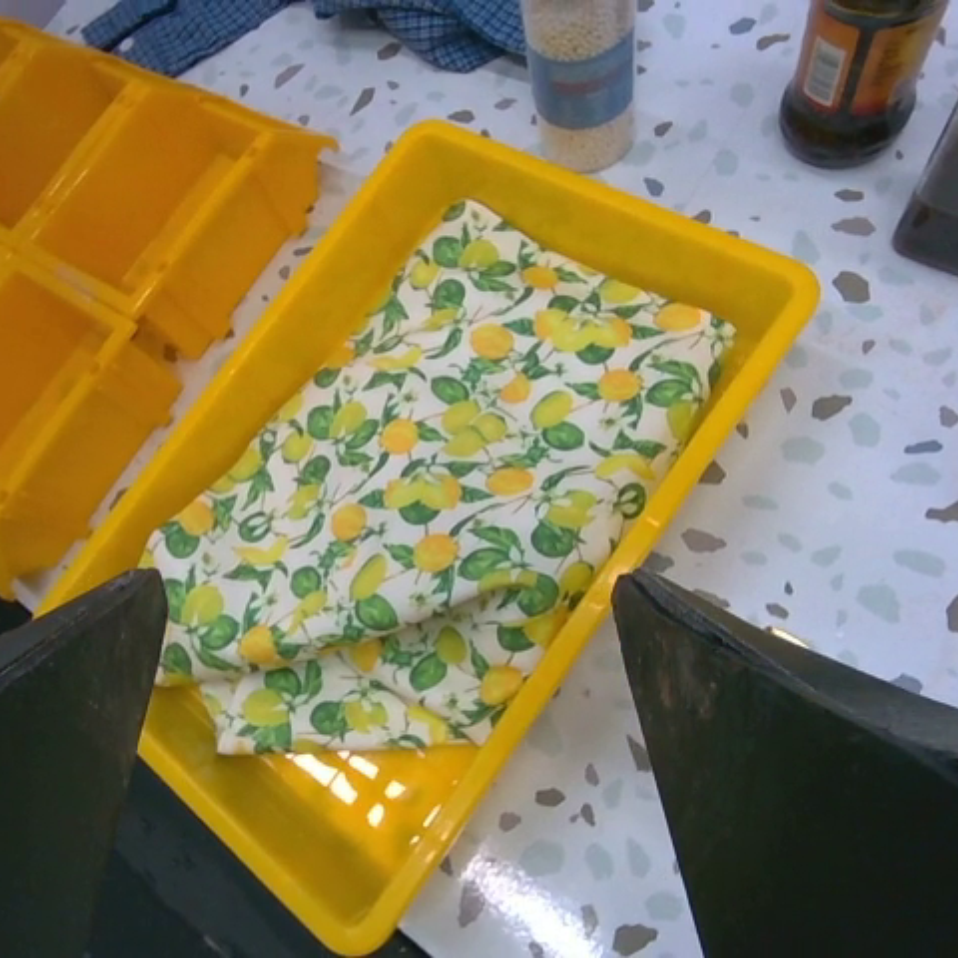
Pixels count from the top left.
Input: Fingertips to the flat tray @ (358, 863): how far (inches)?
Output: 11.3 in
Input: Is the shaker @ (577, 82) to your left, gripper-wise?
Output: No
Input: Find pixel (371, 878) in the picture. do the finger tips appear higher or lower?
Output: Higher
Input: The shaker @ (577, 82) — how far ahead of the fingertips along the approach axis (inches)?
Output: 14.0 in
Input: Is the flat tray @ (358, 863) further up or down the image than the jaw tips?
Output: Down
